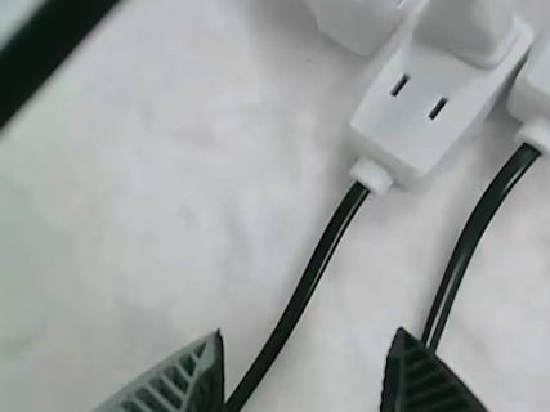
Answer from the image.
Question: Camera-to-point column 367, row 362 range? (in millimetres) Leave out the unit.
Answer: 148

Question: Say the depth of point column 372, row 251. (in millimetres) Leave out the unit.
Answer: 153

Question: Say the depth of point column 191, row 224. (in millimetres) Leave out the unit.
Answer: 164

